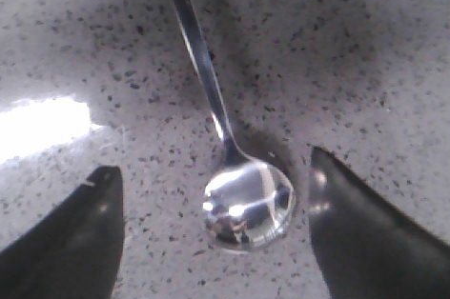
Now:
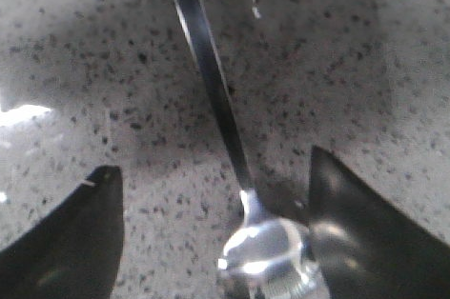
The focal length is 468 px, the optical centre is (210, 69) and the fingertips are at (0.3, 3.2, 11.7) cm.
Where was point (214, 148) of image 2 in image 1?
[199, 105]
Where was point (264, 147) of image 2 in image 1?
[241, 104]
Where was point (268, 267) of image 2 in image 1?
[248, 211]
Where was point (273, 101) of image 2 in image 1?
[246, 65]
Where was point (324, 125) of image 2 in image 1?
[290, 85]
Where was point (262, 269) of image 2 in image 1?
[243, 214]
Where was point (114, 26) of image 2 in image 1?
[117, 3]
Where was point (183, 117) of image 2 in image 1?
[173, 79]
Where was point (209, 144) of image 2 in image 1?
[195, 101]
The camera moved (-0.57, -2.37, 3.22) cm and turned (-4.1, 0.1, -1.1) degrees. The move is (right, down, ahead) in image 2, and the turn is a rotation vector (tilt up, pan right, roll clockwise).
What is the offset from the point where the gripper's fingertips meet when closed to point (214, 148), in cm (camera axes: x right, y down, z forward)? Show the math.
Same point in image 1: (199, 105)
Lens distortion: small
Without the rotation = (199, 105) rotated by (4.1, -0.1, 1.1) degrees = (198, 71)
Disparity in y = 71 - 148 = -77 px
Pixels from centre = 71 - 69 = 2 px
Depth = (focal length * move down - pixels from centre * move ahead) / disparity = (468 * (-2.37) - 2 * 3.22) / (-77) = (-1109.16 - 6.44) / (-77) = -1115.6 / (-77) = 14.5 cm
Right of the camera = (x - centre x) * depth / focal length = (214 - 210) * 14.5 / 468 = 0.1 cm
Down from the camera = (y - centre y) * depth / focal length = (148 - 69) * 14.5 / 468 = 2.4 cm
Offset = (right, down, depth) - fingertips = (0.1, 2.4, 14.5) - (0.3, 3.2, 11.7) = (-0.2, -0.8, 2.8) cm
Between the fingers? no
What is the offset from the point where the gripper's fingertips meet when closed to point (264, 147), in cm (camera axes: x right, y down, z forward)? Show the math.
Same point in image 1: (241, 104)
Lens distortion: small
Without the rotation = (241, 104) rotated by (4.1, -0.1, 1.1) degrees = (240, 71)
Disparity in y = 71 - 147 = -76 px
Pixels from centre = 71 - 69 = 2 px
Depth = (focal length * move down - pixels from centre * move ahead) / disparity = (468 * (-2.37) - 2 * 3.22) / (-76) = (-1109.16 - 6.44) / (-76) = -1115.6 / (-76) = 14.7 cm
Right of the camera = (x - centre x) * depth / focal length = (264 - 210) * 14.7 / 468 = 1.7 cm
Down from the camera = (y - centre y) * depth / focal length = (147 - 69) * 14.7 / 468 = 2.4 cm
Offset = (right, down, depth) - fingertips = (1.7, 2.4, 14.7) - (0.3, 3.2, 11.7) = (1.4, -0.8, 3.0) cm
Between the fingers? no
